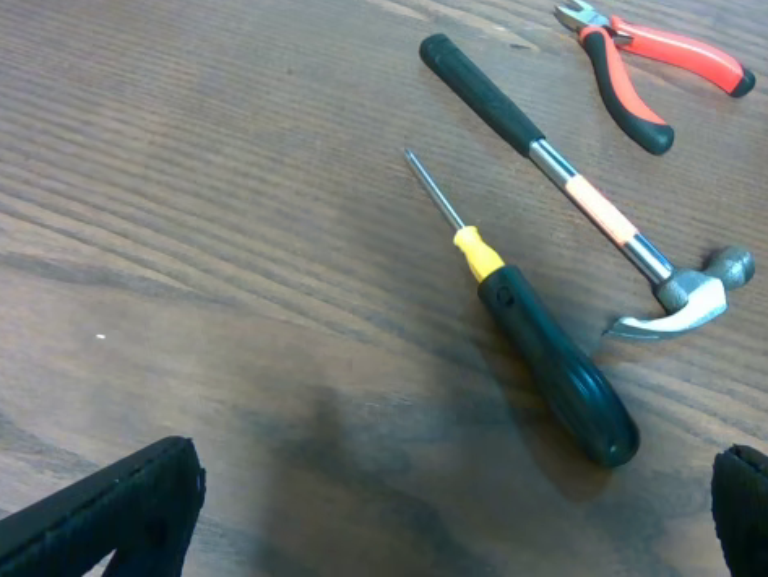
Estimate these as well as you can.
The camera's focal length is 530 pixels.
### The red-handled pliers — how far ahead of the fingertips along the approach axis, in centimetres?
23.4 centimeters

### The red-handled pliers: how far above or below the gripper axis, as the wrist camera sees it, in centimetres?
6.9 centimeters up

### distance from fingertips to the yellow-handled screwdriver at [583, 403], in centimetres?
8.4 centimeters

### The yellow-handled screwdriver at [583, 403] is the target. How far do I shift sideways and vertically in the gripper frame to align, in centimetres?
4.0 centimeters right, 3.6 centimeters down

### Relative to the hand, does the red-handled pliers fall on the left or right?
right

